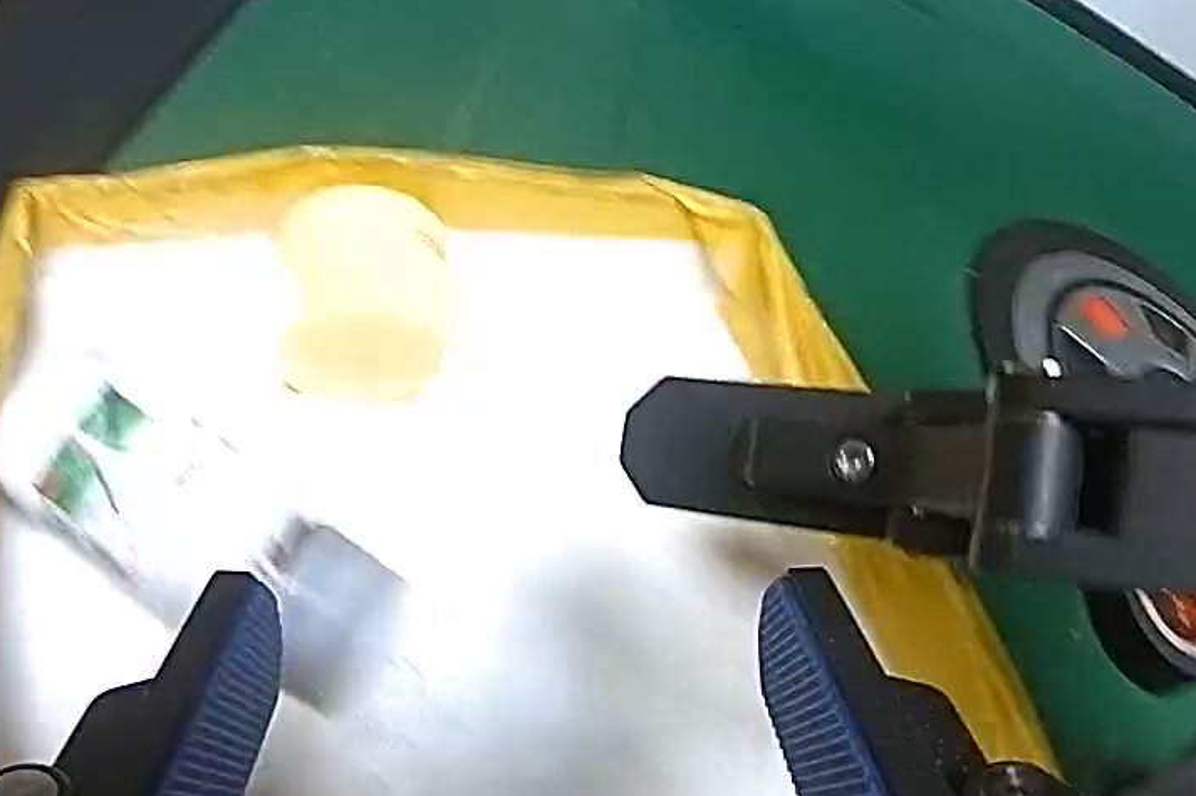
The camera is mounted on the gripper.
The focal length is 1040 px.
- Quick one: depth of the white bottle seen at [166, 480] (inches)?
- About 6.7 in.
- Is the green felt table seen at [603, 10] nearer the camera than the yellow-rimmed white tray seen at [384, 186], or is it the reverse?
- The yellow-rimmed white tray.
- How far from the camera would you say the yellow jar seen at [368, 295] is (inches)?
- About 8.4 in.
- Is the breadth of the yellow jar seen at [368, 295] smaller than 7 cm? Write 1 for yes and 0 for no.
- 1
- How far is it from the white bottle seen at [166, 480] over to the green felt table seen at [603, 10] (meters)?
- About 0.288 m.
